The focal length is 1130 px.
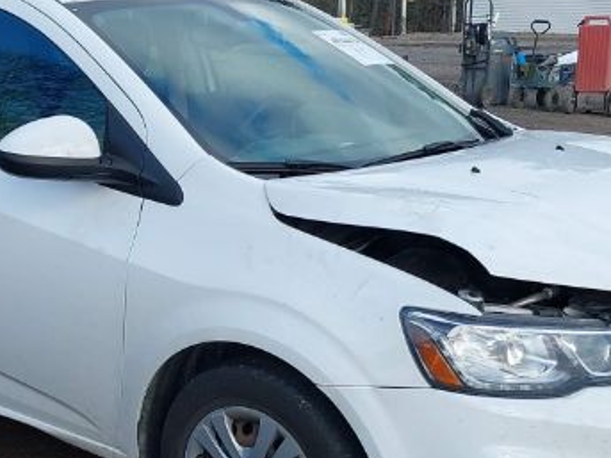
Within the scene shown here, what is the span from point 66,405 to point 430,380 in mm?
1328

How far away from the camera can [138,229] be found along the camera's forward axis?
3.34 metres

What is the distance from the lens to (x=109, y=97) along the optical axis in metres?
3.51

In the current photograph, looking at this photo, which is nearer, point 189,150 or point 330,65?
point 189,150

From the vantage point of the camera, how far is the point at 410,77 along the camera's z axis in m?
4.59

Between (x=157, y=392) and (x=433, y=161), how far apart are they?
115cm

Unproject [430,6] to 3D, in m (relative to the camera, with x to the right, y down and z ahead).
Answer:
(4.72, -8.42, 44.57)

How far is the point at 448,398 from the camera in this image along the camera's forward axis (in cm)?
283

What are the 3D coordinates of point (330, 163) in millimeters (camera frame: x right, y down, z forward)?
(75, -200, 3551)

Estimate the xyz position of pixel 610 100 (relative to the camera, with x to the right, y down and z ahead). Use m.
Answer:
(4.15, -1.72, 15.95)

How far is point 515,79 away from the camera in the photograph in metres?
16.3

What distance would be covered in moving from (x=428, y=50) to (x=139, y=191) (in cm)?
2623

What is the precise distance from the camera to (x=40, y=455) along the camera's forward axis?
4286 mm

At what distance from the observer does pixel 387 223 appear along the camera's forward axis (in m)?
3.01

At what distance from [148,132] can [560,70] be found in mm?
13446

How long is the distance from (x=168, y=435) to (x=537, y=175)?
1382 mm

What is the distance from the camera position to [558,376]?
9.41 feet

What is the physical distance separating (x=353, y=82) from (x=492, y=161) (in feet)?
2.33

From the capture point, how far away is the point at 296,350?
299cm

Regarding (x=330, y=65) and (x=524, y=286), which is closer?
(x=524, y=286)
